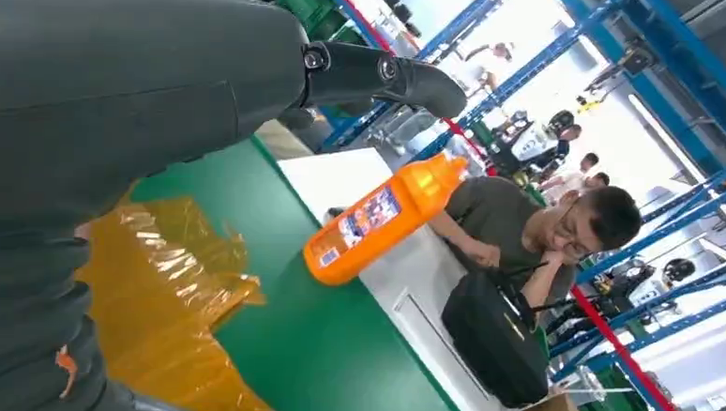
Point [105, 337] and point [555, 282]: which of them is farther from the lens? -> point [555, 282]
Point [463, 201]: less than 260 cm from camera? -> Yes.
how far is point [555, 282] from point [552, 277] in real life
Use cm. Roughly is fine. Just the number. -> 5
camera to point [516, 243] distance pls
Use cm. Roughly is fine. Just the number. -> 124
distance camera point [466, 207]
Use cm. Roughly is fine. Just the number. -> 132
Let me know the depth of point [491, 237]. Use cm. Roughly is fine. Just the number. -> 127
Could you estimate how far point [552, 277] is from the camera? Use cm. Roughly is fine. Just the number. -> 108
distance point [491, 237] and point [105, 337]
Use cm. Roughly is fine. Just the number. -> 112
